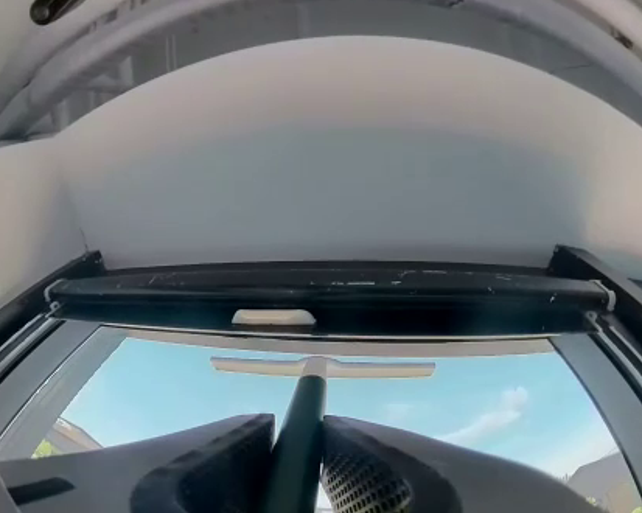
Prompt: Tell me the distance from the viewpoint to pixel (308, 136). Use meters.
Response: 0.294 m

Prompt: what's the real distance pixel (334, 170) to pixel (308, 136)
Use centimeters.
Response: 5.5 cm

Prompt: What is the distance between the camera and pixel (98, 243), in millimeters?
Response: 370 mm

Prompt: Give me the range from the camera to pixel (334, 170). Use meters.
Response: 0.311 m

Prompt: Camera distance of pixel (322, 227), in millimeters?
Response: 345 mm

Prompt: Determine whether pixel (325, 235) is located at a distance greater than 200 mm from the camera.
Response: Yep

